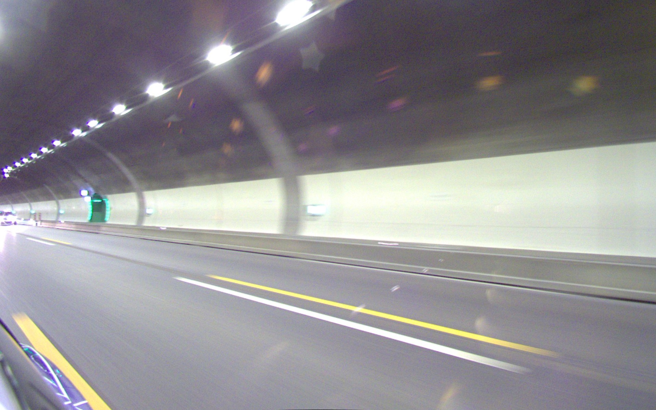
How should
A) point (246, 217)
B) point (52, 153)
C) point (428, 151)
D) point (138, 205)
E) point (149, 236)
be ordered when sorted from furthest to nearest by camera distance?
point (52, 153) → point (138, 205) → point (246, 217) → point (149, 236) → point (428, 151)

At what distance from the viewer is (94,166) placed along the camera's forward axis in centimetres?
3342

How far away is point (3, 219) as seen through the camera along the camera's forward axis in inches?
1508

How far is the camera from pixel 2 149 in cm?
3779

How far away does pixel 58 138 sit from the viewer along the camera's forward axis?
98.0 ft

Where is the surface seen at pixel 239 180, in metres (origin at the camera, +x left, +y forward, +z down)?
(5.06, 20.70, -1.39)

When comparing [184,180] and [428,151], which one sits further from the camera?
[184,180]

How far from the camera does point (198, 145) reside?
2123 cm

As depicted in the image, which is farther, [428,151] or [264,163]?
[264,163]

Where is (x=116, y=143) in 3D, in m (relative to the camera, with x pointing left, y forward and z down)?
(16.20, 26.71, -4.58)

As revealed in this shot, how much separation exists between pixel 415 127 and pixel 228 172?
1276 centimetres

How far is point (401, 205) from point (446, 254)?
6.87 m

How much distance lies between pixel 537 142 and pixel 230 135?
47.6ft

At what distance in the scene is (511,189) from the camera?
11182mm

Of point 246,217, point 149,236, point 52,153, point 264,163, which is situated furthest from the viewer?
point 52,153

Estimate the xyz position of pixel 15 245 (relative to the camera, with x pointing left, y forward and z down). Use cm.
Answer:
(1289, 1429, 168)

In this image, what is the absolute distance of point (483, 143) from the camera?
11.4m

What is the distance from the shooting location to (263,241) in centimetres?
1098

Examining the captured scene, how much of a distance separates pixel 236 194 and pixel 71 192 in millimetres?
35607

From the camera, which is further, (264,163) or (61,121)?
(61,121)

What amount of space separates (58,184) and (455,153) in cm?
5227

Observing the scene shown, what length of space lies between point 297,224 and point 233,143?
6.00 meters

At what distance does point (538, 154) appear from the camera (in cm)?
1051
